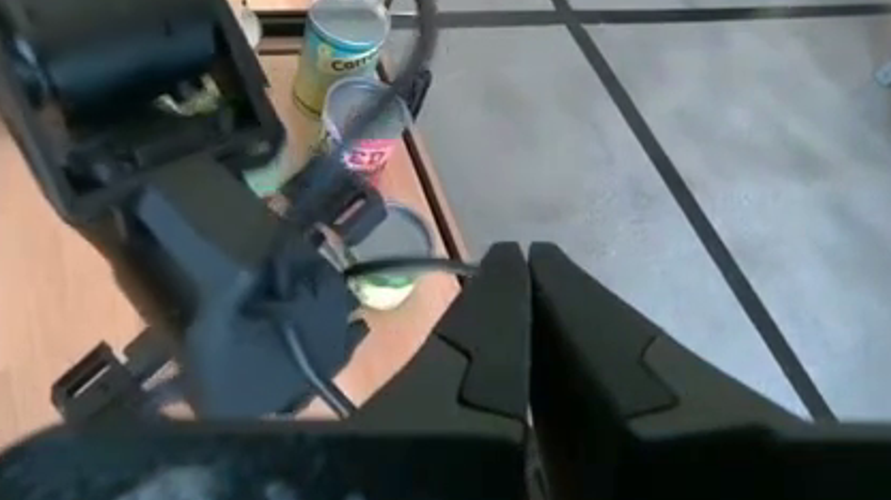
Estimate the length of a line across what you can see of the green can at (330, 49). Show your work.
Physical size ≈ 6.1 cm
Endpoints: (303, 44), (377, 59)
Apparent size = √((377 - 303)² + (59 - 44)²) = 76 px
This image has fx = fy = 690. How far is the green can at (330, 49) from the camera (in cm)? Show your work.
Distance = focal length × physical size / apparent size = 690 × 6.1 / 76 = 55.4 cm
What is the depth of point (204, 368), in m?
0.212
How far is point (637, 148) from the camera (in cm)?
217.2
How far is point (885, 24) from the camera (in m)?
3.244
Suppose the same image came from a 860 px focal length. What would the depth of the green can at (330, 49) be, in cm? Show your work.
Distance = focal length × physical size / apparent size = 860 × 6.1 / 76 = 69.0 cm
